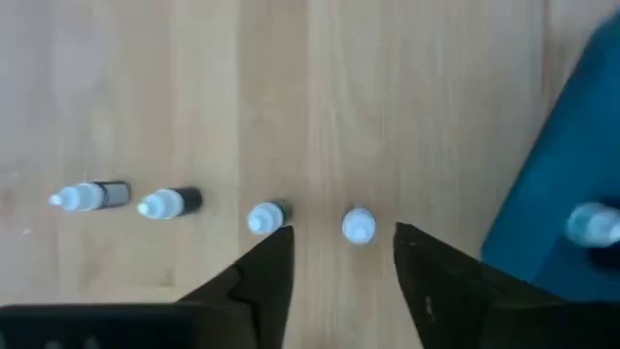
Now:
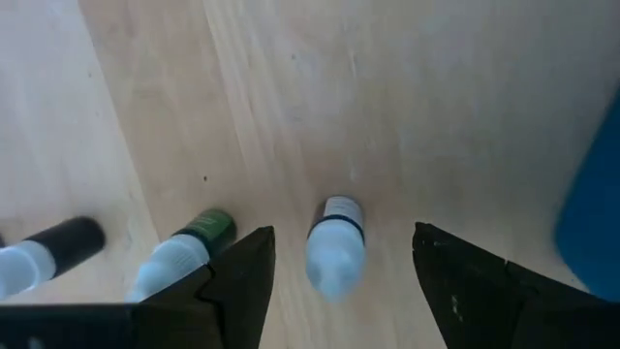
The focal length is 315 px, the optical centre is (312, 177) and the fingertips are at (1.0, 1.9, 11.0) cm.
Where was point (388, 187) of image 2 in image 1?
[390, 202]
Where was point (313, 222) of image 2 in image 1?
[343, 216]
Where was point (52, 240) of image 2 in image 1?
[182, 191]
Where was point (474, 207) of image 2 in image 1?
[437, 222]
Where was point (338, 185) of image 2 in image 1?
[361, 197]
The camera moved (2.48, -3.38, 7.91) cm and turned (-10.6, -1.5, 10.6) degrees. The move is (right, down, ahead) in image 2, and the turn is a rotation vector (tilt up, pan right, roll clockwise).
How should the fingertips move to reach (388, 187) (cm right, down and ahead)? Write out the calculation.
Match in image 1: (390, 202)
Lens distortion: small
With the camera's turn undone = (390, 202) rotated by (10.6, 1.5, -10.6) degrees = (397, 128)
Disparity in y = 128 - 187 = -59 px
Pixels from centre = 128 - 177 = -49 px
Depth = (focal length · move down - pixels from centre · move ahead) / disparity = (315 · (-3.38) - (-49) · 7.91) / (-59) = (-1064.7 - (-387.59)) / (-59) = -677.11 / (-59) = 11.5 cm
Right of the camera = (x - centre x) · depth / focal length = (388 - 312) · 11.5 / 315 = 2.8 cm
Down from the camera = (y - centre y) · depth / focal length = (187 - 177) · 11.5 / 315 = 0.4 cm
Offset = (right, down, depth) - fingertips = (2.8, 0.4, 11.5) - (1.0, 1.9, 11.0) = (1.8, -1.5, 0.5) cm
Between the fingers? maybe
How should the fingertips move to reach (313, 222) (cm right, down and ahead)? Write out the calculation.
Match in image 1: (343, 216)
Lens distortion: small
With the camera's turn undone = (343, 216) rotated by (10.6, 1.5, -10.6) degrees = (352, 151)
Disparity in y = 151 - 222 = -71 px
Pixels from centre = 151 - 177 = -26 px
Depth = (focal length · move down - pixels from centre · move ahead) / disparity = (315 · (-3.38) - (-26) · 7.91) / (-71) = (-1064.7 - (-205.66)) / (-71) = -859.04 / (-71) = 12.1 cm
Right of the camera = (x - centre x) · depth / focal length = (313 - 312) · 12.1 / 315 = 0.0 cm
Down from the camera = (y - centre y) · depth / focal length = (222 - 177) · 12.1 / 315 = 1.7 cm
Offset = (right, down, depth) - fingertips = (0.0, 1.7, 12.1) - (1.0, 1.9, 11.0) = (-1.0, -0.2, 1.1) cm
Between the fingers? maybe
